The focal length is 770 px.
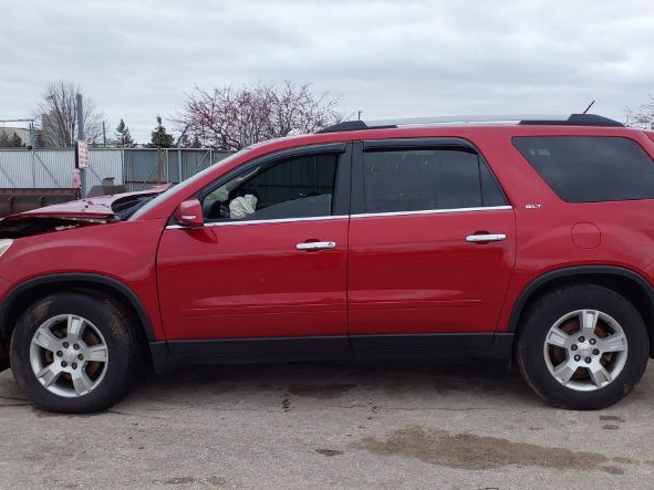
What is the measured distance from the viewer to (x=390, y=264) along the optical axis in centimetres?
466

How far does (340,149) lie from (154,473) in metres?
2.22

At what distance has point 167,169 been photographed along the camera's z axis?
91.8ft

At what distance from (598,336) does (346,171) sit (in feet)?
6.13

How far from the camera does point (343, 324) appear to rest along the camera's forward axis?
15.5 feet

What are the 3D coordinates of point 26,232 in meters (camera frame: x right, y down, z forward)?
(-1.97, -0.08, 5.09)

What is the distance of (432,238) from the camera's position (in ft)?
15.3

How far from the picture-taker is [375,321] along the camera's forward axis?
4716 millimetres

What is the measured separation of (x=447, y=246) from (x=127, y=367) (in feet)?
6.89

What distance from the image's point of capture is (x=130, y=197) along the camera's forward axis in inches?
243

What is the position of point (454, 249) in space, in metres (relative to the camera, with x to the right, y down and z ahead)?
(0.77, 0.03, 4.63)

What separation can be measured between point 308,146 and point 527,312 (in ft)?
5.68

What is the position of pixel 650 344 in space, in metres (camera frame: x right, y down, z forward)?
(2.05, 0.63, 4.83)

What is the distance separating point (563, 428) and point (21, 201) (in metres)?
23.5

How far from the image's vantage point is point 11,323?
194 inches

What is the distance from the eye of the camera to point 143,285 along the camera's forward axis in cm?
470

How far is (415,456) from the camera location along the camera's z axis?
4105 mm

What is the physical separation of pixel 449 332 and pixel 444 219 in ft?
2.30
